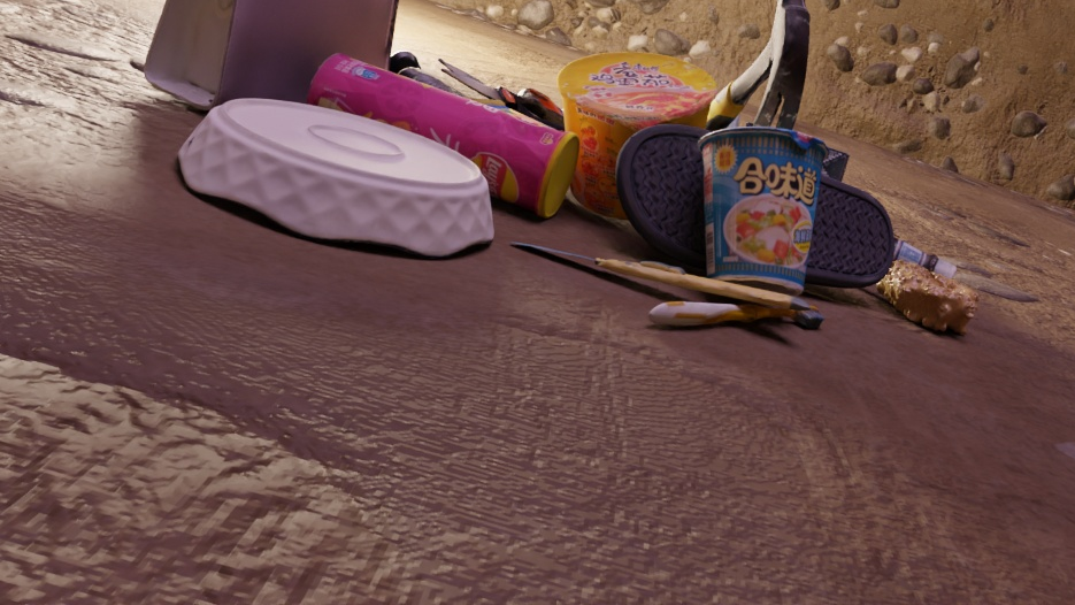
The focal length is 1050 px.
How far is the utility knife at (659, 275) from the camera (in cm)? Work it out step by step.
Edges: (513, 245), (810, 305)
Physical size across the line of sight ≈ 20.8 cm
Size in the image = √((810 - 513)² + (305 - 245)²) = 303 px
Distance from the camera = focal length · physical size / size in the image = 1050 · 20.8 / 303 = 72.1 cm
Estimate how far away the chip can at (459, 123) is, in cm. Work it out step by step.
Edges: (311, 80), (572, 180)
Physical size across the line of sight ≈ 22.4 cm
Size in the image = √((572 - 311)² + (180 - 80)²) = 280 px
Distance from the camera = focal length · physical size / size in the image = 1050 · 22.4 / 280 = 84.0 cm
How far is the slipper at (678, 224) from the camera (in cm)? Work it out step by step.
Edges: (616, 165), (891, 266)
Physical size across the line of sight ≈ 24.4 cm
Size in the image = √((891 - 616)² + (266 - 165)²) = 293 px
Distance from the camera = focal length · physical size / size in the image = 1050 · 24.4 / 293 = 87.4 cm
